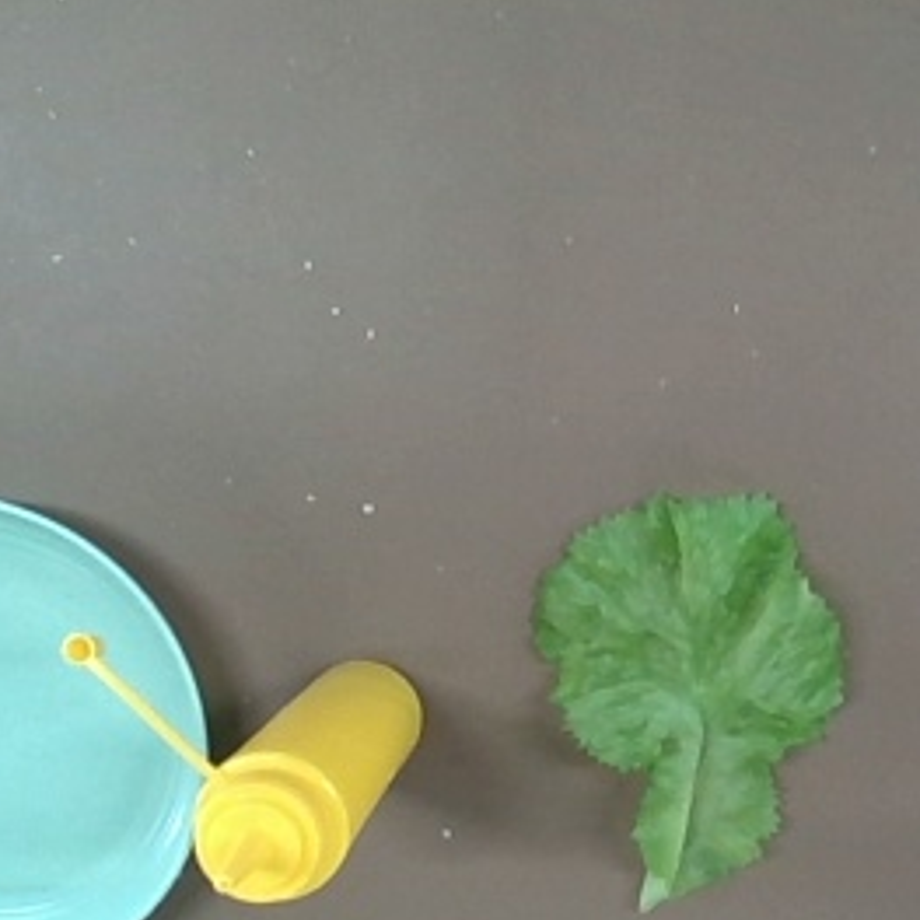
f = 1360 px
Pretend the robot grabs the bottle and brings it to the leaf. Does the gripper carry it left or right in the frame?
right
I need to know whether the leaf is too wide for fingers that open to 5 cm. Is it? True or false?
true
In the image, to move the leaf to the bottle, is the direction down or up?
down
